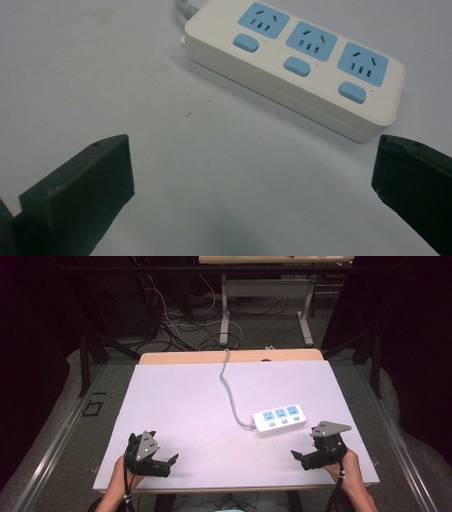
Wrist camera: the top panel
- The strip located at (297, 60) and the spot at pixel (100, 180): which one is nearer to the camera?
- the spot at pixel (100, 180)
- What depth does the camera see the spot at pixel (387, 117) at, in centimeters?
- about 16.4 centimeters
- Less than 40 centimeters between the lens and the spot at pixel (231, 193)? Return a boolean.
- true
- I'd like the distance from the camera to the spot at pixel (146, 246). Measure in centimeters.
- about 14.3 centimeters
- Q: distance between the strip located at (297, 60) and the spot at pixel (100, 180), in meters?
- about 0.152 meters
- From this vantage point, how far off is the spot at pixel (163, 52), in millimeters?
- about 215 millimeters
